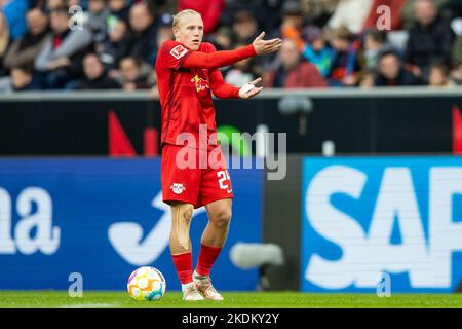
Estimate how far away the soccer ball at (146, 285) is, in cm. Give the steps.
Edge pixels: (127, 283), (166, 283)
Physical size: about 32.3 cm
Apparent size = 166 - 127 = 39 px
Focal length: about 1290 px
Distance = focal length * physical size / apparent size = 1290 * 32.3 / 39 = 1068.4 cm
